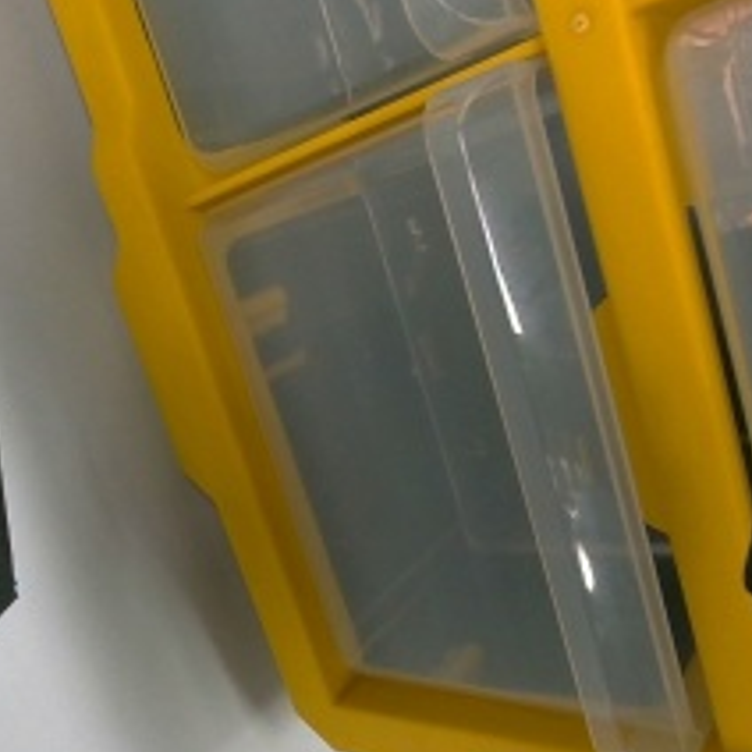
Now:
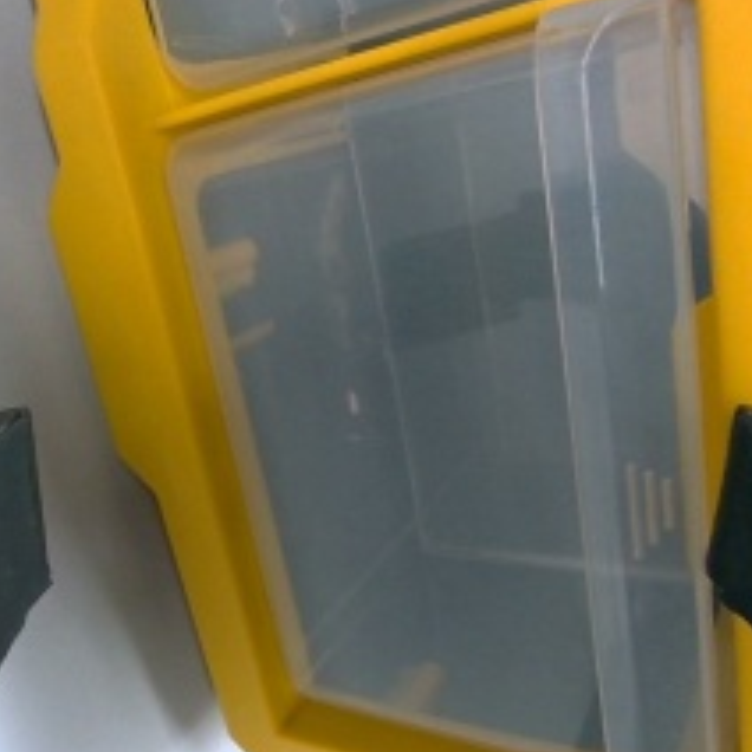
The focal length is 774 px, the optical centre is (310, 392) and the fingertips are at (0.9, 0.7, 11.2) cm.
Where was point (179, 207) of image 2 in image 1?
[211, 267]
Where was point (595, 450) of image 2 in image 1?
[525, 440]
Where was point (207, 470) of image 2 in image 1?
[253, 478]
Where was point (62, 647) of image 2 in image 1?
[146, 637]
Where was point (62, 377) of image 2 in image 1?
[135, 413]
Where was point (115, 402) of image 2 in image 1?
[175, 428]
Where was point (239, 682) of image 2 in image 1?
[298, 664]
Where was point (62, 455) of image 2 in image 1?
[142, 474]
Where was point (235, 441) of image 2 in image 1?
[276, 454]
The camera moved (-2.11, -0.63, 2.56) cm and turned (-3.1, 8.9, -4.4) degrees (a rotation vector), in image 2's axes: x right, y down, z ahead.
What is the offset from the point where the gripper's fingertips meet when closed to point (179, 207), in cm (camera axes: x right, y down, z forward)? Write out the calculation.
In image 1: (211, 267)
Lens distortion: small
Without the rotation = (211, 267) rotated by (3.1, -8.9, 4.4) degrees = (96, 207)
Shift in x = 96 − 179 = -83 px
Pixels from centre = 96 − 310 = -214 px
Depth = (focal length × move right − pixels from centre × move ahead) ÷ shift = (774 × (-2.11) − (-214) × 2.56) ÷ (-83) = (-1633.14 − (-547.84)) ÷ (-83) = -1085.3 ÷ (-83) = 13.1 cm
Right of the camera = (x − centre x) × depth ÷ focal length = (179 − 310) × 13.1 ÷ 774 = -2.2 cm
Down from the camera = (y − centre y) × depth ÷ focal length = (207 − 392) × 13.1 ÷ 774 = -3.1 cm
Offset = (right, down, depth) − fingertips = (-2.2, -3.1, 13.1) − (0.9, 0.7, 11.2) = (-3.1, -3.8, 1.9) cm
Is that point where the fingertips would close? no
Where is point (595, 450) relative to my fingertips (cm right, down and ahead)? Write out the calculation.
In image 1: (525, 440)
Lens distortion: small
Without the rotation = (525, 440) rotated by (3.1, -8.9, 4.4) degrees = (397, 409)
Shift in x = 397 − 595 = -198 px
Pixels from centre = 397 − 310 = 87 px
Depth = (focal length × move right − pixels from centre × move ahead) ÷ shift = (774 × (-2.11) − 87 × 2.56) ÷ (-198) = (-1633.14 − 222.72) ÷ (-198) = -1855.86 ÷ (-198) = 9.4 cm
Right of the camera = (x − centre x) × depth ÷ focal length = (595 − 310) × 9.4 ÷ 774 = 3.5 cm
Down from the camera = (y − centre y) × depth ÷ focal length = (450 − 392) × 9.4 ÷ 774 = 0.7 cm
Offset = (right, down, depth) − fingertips = (3.5, 0.7, 9.4) − (0.9, 0.7, 11.2) = (2.6, 0.0, -1.8) cm
Is that point where the fingertips would close? maybe
